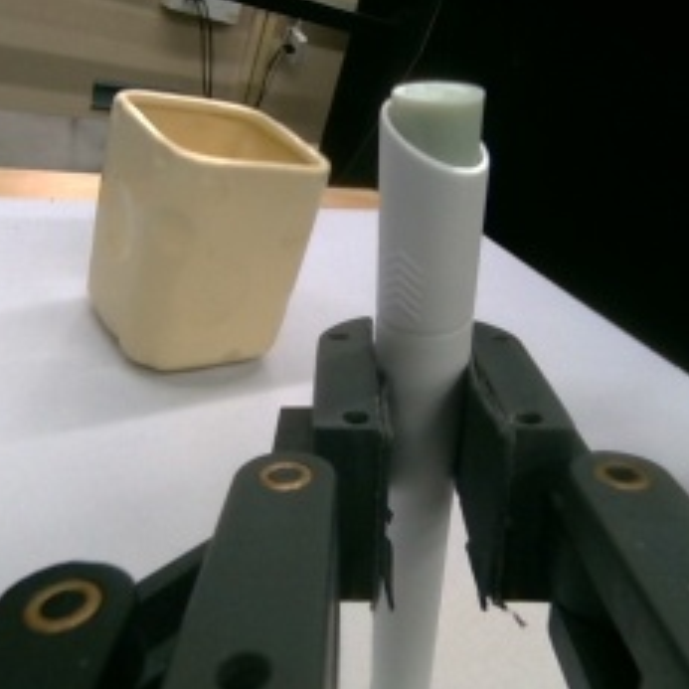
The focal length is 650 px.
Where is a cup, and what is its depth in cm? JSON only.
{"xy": [213, 180], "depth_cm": 25.2}
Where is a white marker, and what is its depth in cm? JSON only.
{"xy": [430, 177], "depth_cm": 7.9}
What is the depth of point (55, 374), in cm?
28.4
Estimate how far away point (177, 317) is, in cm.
28.3
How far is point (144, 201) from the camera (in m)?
0.263
